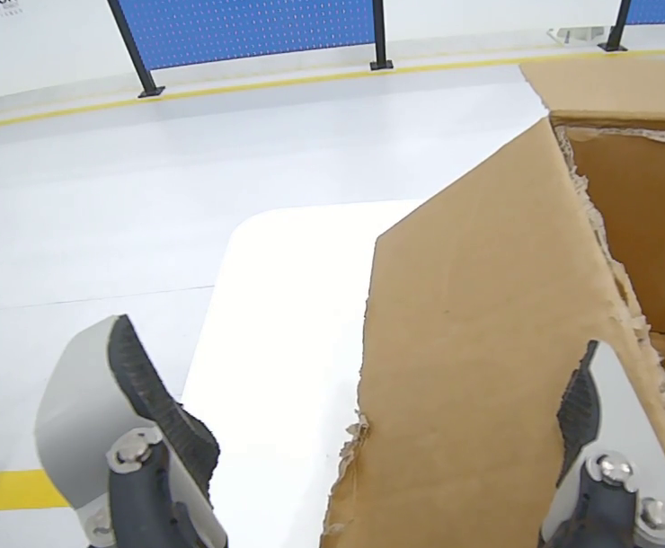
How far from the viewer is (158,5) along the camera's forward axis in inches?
104.11

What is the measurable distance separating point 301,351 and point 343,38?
2842mm

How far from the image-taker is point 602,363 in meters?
0.092

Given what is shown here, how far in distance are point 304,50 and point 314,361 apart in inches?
112.66

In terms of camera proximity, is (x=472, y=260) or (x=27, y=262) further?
(x=27, y=262)

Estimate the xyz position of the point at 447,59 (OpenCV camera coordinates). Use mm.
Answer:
(720, -1341, 2808)

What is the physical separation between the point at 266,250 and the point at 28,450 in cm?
112.4

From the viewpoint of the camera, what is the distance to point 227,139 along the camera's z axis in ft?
7.543

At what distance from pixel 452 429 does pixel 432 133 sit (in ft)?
7.026

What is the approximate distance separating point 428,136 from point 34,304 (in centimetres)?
174.1

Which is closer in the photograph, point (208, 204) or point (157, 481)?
point (157, 481)

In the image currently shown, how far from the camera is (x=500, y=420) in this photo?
11.6cm

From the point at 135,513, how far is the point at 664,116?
11.36 inches

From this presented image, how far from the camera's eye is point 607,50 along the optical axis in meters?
2.686

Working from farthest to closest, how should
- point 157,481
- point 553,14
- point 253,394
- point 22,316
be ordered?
point 553,14, point 22,316, point 253,394, point 157,481

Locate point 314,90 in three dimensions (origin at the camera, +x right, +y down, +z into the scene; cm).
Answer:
(-9.6, -105.2, 264.2)

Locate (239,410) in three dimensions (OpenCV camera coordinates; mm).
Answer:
(-64, 93, 294)

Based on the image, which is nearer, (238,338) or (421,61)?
(238,338)

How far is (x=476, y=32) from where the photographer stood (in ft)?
8.956

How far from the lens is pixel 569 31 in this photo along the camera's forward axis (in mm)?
2738

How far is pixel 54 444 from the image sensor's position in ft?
0.263

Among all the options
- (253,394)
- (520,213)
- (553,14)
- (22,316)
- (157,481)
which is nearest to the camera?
(157,481)

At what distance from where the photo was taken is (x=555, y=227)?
0.490ft
